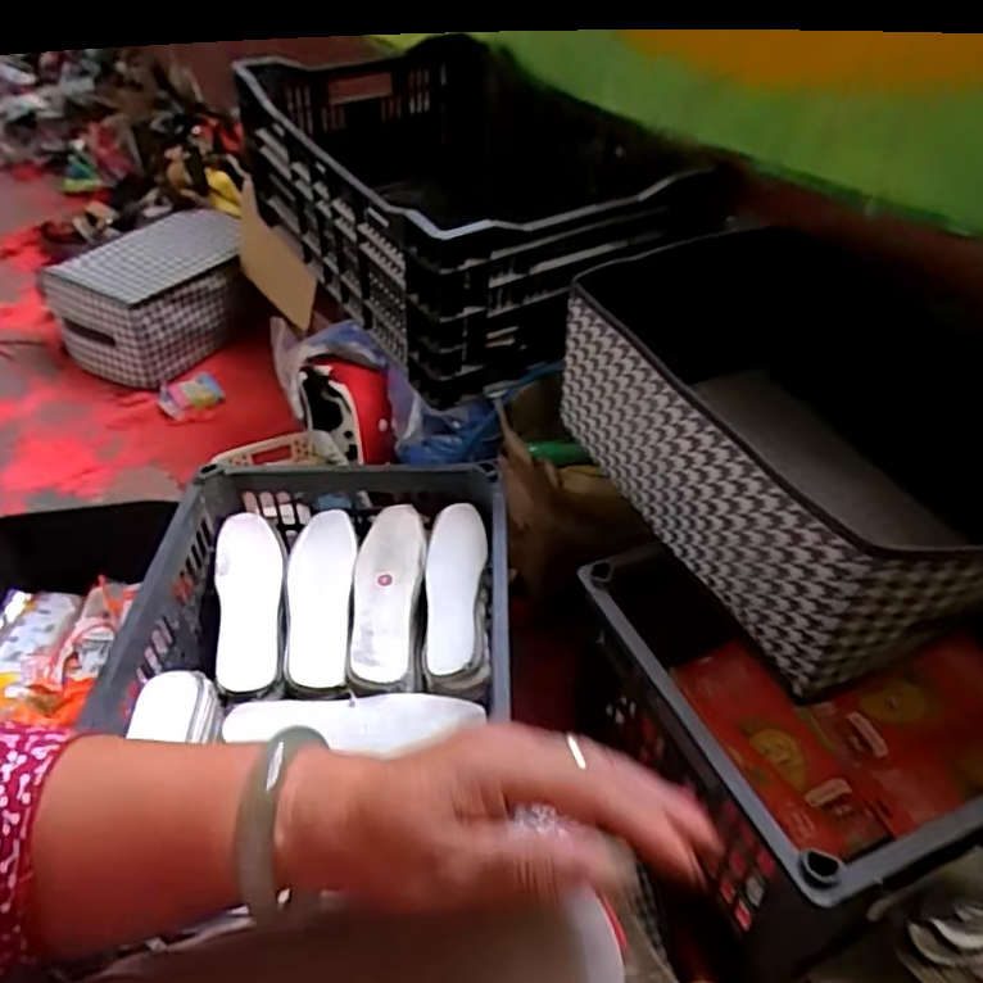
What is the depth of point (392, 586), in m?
0.792
